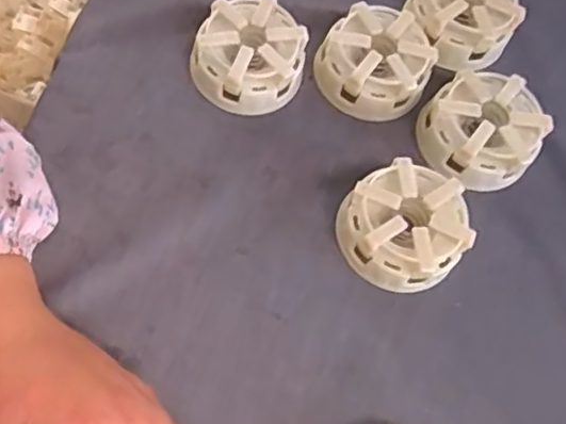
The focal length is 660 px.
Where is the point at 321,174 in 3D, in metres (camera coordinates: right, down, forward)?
(0.021, -0.021, 0.386)

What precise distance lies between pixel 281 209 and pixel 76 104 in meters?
0.136

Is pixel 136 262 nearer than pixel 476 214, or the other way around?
pixel 136 262

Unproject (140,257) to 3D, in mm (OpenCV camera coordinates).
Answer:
(-77, 24, 350)

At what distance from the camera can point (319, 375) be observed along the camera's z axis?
1.116 ft

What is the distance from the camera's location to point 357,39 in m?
0.394

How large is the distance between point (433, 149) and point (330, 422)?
0.165 meters

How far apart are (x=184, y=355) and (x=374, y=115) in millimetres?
182

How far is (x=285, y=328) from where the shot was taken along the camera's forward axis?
348mm

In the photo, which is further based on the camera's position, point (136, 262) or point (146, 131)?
point (146, 131)

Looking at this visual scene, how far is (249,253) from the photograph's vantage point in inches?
14.24

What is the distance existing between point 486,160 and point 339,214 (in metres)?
0.088

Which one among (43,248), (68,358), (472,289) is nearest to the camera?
(68,358)

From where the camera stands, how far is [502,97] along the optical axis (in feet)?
1.311

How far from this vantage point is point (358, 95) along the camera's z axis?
396 mm

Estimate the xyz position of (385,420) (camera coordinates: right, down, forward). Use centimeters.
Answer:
(5.0, 10.3, 33.7)

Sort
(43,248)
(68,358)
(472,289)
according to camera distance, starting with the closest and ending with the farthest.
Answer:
1. (68,358)
2. (43,248)
3. (472,289)

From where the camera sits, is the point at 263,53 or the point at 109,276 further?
the point at 263,53

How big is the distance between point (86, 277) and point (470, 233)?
0.655 ft

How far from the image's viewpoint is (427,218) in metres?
0.356

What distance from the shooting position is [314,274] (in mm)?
363

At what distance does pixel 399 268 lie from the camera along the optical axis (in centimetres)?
35.2

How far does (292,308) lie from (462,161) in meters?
0.126
